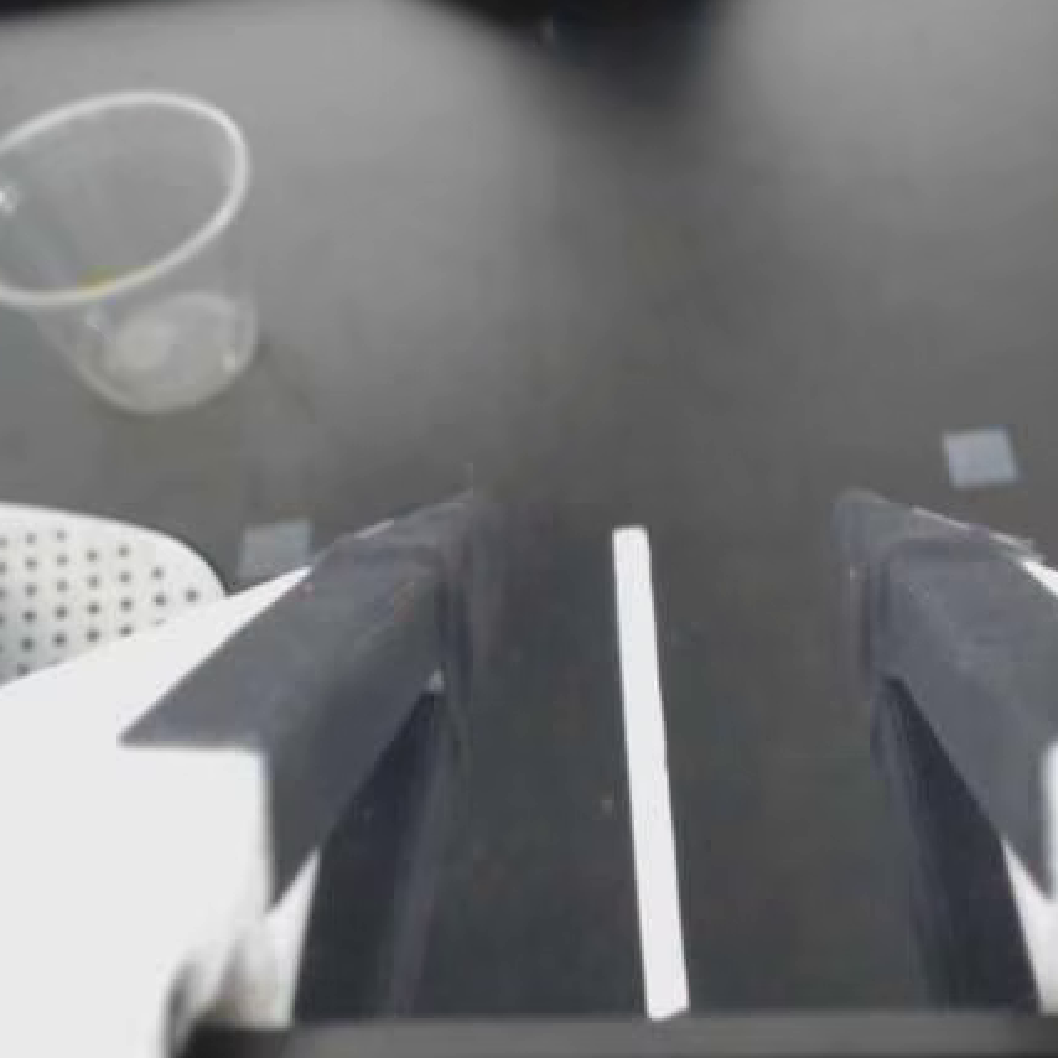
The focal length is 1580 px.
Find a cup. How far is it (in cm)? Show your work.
Position in the image: (90, 221)
Opposite edges: (89, 99), (102, 394)
Apparent size = sqrt((102 - 89)^2 + (394 - 99)^2) = 295 px
Physical size ≈ 9.3 cm
Depth = focal length * physical size / apparent size = 1580 * 9.3 / 295 = 49.8 cm
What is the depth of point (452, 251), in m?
0.537
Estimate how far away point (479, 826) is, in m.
0.405
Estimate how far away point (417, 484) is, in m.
0.476
